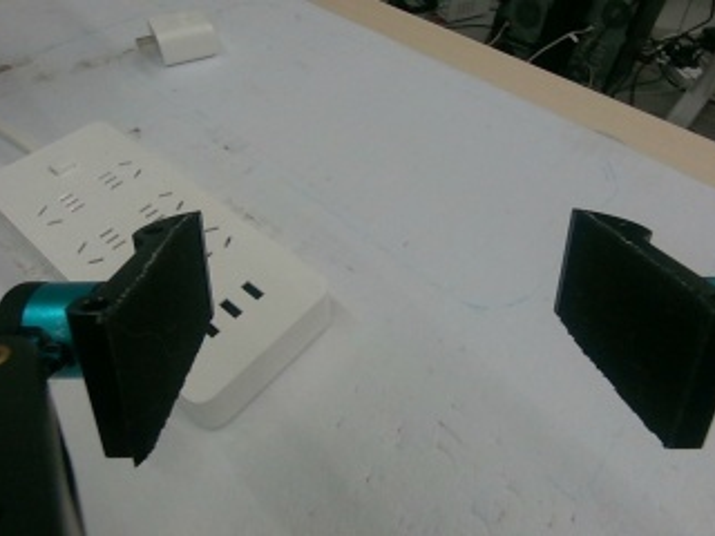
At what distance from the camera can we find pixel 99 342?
0.235 feet

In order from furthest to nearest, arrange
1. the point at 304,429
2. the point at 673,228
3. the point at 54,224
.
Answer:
the point at 673,228 > the point at 54,224 > the point at 304,429

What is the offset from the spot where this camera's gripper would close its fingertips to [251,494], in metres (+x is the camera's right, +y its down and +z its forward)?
(-0.051, 0.087, 0.090)

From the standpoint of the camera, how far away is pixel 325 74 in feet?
1.360

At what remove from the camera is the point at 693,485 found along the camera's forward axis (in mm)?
209

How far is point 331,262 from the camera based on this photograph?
284 mm

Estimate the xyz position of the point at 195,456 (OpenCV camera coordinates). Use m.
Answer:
(-0.072, 0.084, 0.212)

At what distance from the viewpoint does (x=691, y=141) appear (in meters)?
0.361

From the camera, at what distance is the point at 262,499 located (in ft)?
0.662

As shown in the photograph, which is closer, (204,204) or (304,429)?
(304,429)

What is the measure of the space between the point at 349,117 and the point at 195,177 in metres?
0.127

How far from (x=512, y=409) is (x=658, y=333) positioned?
0.157m

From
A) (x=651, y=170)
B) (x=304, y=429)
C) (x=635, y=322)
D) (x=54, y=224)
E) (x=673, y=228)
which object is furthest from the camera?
(x=651, y=170)

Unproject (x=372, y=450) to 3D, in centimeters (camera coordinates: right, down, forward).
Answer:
(0.6, 8.1, 21.6)

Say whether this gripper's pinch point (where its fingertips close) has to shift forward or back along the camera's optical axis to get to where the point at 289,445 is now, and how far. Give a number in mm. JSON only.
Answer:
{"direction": "forward", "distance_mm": 104}

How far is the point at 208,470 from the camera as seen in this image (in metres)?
0.208

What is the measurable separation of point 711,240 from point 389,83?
10.12 inches

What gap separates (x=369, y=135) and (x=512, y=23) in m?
1.342

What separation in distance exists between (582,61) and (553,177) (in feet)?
4.622

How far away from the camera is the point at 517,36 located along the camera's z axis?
1.468 metres

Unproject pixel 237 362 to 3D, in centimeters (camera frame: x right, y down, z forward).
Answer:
(-5.2, 4.1, 20.9)

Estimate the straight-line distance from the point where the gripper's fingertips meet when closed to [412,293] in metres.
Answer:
0.160

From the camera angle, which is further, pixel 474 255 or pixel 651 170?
pixel 651 170

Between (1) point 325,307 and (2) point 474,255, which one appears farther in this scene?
(2) point 474,255

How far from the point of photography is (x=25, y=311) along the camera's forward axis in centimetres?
8.0

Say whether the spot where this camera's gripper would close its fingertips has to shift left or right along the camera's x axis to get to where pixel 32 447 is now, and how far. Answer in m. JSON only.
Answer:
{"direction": "left", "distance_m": 0.042}

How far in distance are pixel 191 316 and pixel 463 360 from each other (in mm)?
172
